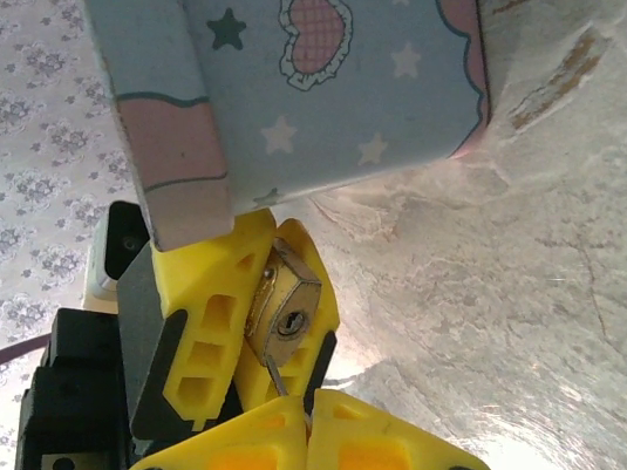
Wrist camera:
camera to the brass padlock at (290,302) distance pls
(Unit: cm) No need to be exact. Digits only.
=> 11
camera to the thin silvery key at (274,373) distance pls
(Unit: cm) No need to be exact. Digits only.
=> 11
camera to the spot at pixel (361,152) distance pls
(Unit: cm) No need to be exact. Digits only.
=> 10
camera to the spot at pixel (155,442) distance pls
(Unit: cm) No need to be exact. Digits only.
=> 11
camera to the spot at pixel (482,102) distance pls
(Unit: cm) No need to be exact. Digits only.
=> 10
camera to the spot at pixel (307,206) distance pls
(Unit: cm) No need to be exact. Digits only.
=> 24
